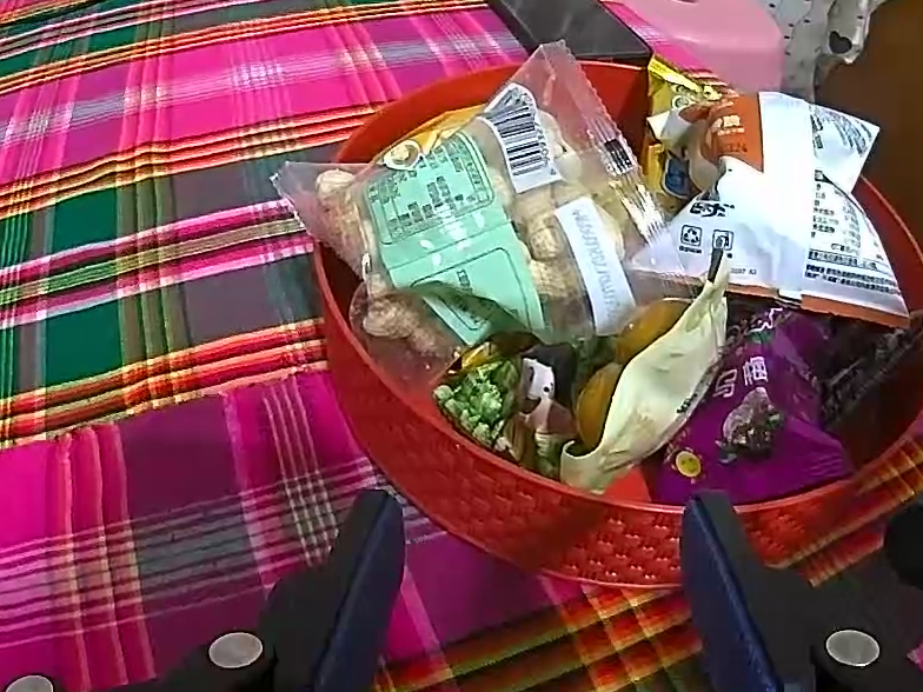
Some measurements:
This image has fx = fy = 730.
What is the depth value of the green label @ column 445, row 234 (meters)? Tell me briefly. Depth: 0.171m.
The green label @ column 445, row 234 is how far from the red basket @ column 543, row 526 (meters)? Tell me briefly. approx 0.076m
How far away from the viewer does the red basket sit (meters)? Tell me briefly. Close to 0.176m.
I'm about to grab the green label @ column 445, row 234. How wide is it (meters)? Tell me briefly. Somewhere near 0.033m.
